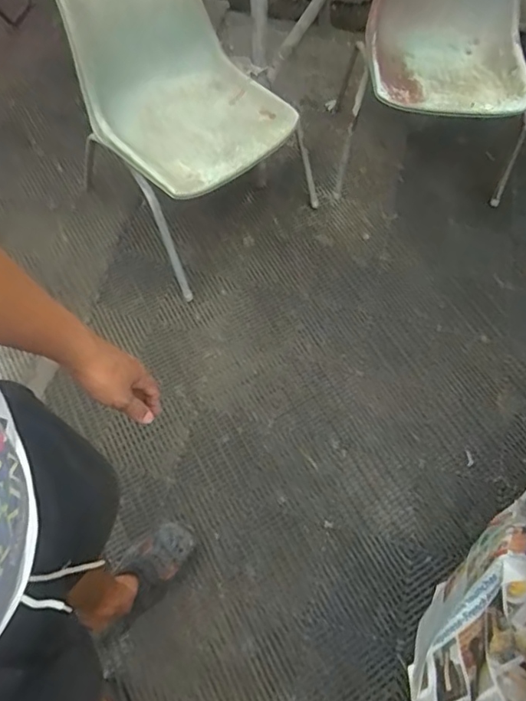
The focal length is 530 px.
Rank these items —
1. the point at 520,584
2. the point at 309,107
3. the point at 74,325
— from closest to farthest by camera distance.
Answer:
the point at 74,325 → the point at 520,584 → the point at 309,107

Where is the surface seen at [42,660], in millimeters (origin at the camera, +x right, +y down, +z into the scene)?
(-209, 294, 556)

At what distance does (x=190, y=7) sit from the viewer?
1354 millimetres

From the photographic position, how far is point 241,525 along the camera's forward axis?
1327 millimetres

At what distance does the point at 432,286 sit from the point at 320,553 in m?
0.811

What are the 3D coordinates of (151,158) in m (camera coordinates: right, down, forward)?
(-0.286, -0.496, 1.342)

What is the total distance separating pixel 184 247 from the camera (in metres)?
1.606

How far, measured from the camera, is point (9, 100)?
1860 millimetres

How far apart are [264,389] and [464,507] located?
581mm

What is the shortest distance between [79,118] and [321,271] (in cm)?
100.0

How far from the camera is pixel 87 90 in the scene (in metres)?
1.266

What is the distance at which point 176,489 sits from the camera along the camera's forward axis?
4.473ft

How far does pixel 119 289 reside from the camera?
1578 mm

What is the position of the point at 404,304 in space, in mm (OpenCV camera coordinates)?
(420, -138, 1554)

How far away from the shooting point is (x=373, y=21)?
54.87 inches

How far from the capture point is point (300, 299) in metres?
1.571

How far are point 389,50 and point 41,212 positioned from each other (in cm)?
119.5

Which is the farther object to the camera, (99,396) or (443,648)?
(443,648)

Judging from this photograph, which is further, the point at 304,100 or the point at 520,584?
the point at 304,100

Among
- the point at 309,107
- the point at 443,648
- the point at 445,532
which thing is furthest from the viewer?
the point at 309,107

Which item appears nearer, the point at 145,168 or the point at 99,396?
the point at 99,396

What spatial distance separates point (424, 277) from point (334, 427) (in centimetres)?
54.8

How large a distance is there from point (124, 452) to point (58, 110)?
121.7 centimetres
